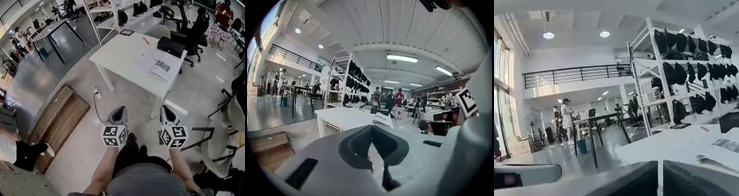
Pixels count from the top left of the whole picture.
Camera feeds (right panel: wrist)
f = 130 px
(1) What's the range from the camera to the point at [660, 45]?
Solution: Along the camera's viewing axis, the point at [660, 45] is 1.35m out.
(2) Which of the two, the point at [715, 49] or the book @ [726, 153], is further from the camera?
Solution: Ranking the point at [715, 49] and the book @ [726, 153] by depth, the farther comes out as the point at [715, 49].
(3) Relative to the camera, is the point at [727, 70] nearer than the point at [708, 96]? Return a boolean.
Solution: false
(4) When you look at this photo, can you tell me which of the two, the point at [649, 3] or the point at [719, 46], is positioned farther away from the camera that took it?
Solution: Between the point at [649, 3] and the point at [719, 46], the more distant from the lens is the point at [649, 3].
